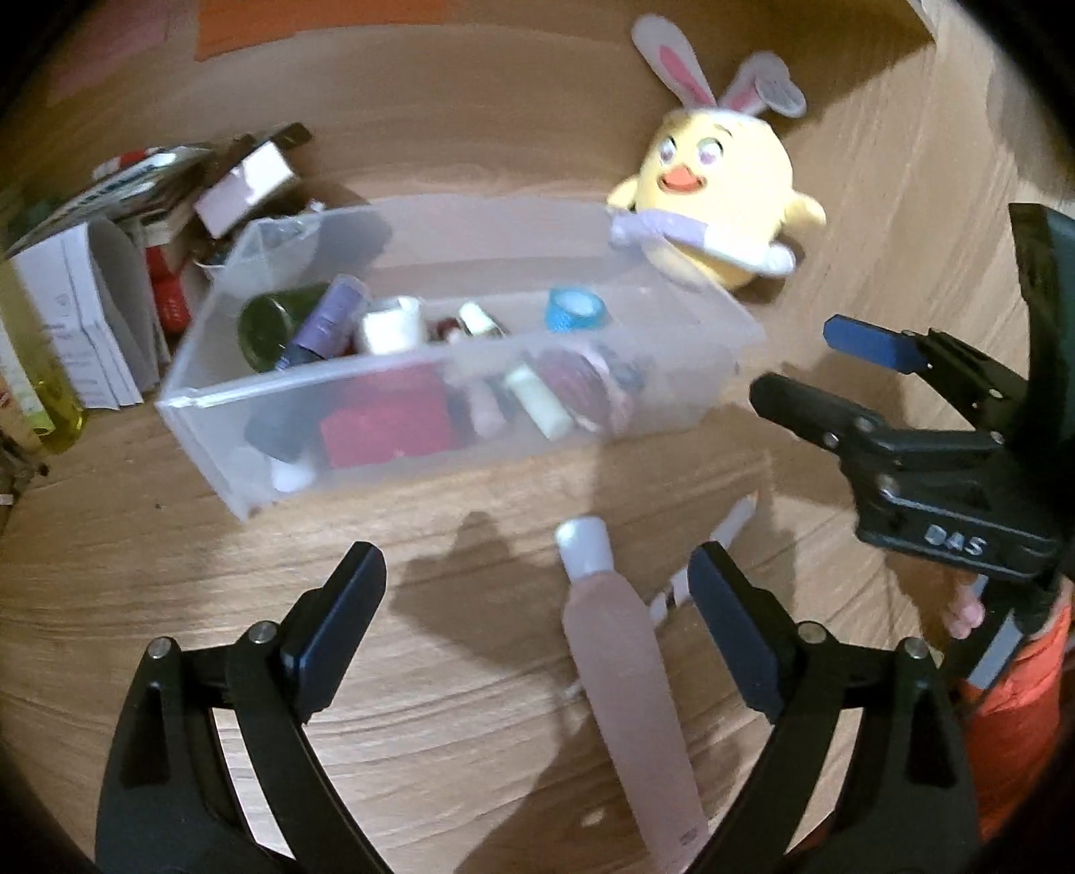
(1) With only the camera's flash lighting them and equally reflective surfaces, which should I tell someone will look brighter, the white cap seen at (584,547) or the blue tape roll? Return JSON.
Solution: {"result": "the white cap"}
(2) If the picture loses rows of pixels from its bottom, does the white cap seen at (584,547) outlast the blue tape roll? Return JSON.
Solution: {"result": "no"}
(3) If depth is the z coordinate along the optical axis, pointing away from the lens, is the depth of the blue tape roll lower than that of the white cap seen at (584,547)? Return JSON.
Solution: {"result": "no"}
